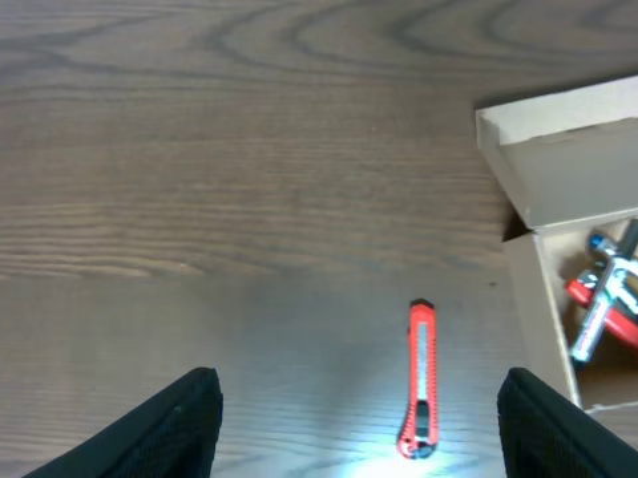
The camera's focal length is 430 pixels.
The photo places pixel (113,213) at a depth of 48 centimetres.
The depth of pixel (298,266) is 44 centimetres.
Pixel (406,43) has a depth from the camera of 45 centimetres.
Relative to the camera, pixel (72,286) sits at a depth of 49 centimetres.
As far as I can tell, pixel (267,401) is 44 centimetres from the camera.
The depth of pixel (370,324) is 43 centimetres.
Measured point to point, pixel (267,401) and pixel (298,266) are 14 centimetres apart.
